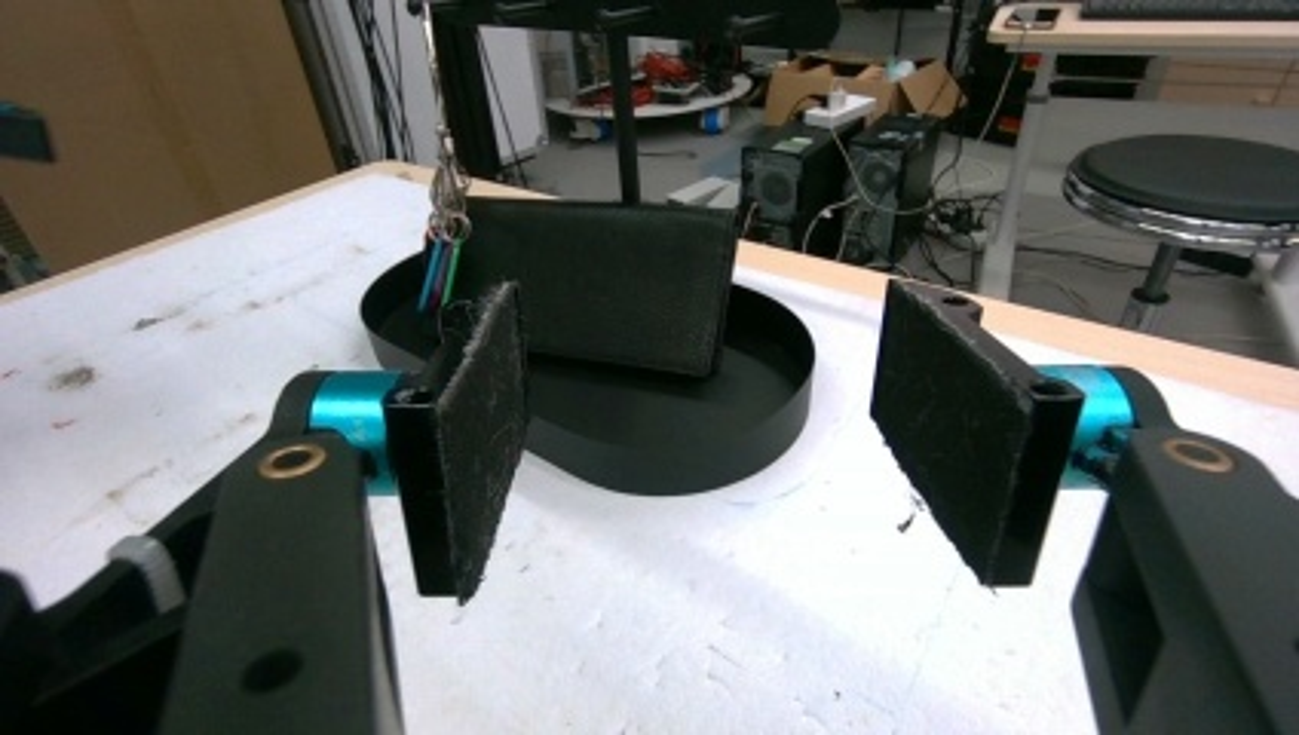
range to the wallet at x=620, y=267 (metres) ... 0.377
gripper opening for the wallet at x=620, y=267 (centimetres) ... 9.2
